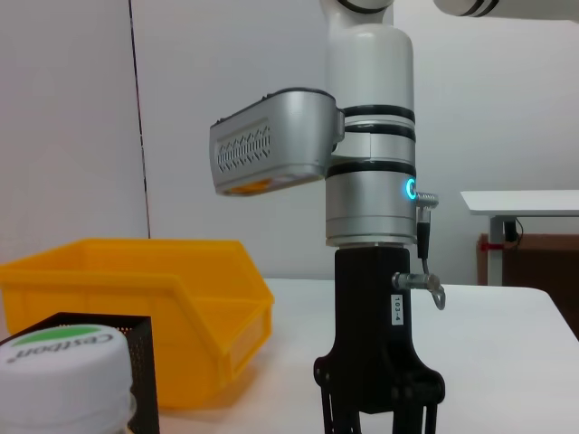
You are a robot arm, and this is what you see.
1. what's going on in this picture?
a silver and black robot arm with a gripper reaches down over a white table, with a yellow bin and a white-capped container off to the left.
2. is the spot at pixel 258,364 more distant from the lens than the point at 136,298
(yes/no)
yes
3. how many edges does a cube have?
twelve edges
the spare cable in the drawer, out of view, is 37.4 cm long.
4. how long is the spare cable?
it's 37.4 cm long.
5. how far away is the point at 136,298 from the spot at pixel 258,375
A rough figure will do. Don't use digits.
one hundred fifty-two millimetres
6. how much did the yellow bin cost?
i can't tell its price from the photo.
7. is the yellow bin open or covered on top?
it's open on top.
